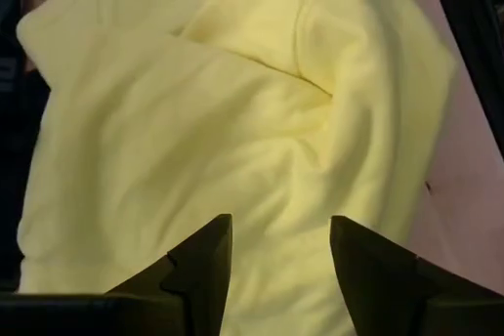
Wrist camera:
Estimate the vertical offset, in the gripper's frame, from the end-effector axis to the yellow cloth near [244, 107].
up: 3.3 cm

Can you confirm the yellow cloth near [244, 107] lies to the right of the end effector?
no

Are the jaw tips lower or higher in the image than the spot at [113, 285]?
higher

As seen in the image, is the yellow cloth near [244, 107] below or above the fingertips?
above

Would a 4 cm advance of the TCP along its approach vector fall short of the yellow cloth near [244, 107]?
yes

